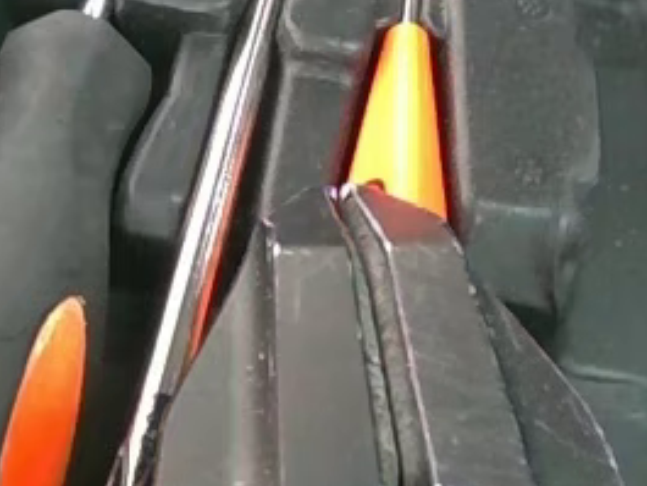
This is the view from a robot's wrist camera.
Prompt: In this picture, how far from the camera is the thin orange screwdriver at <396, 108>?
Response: roughly 11.9 cm

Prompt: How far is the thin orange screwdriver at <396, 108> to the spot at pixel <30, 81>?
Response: roughly 4.4 cm

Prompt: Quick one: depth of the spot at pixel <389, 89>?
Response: roughly 12.1 cm

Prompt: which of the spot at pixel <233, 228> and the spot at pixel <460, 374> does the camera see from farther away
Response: the spot at pixel <233, 228>

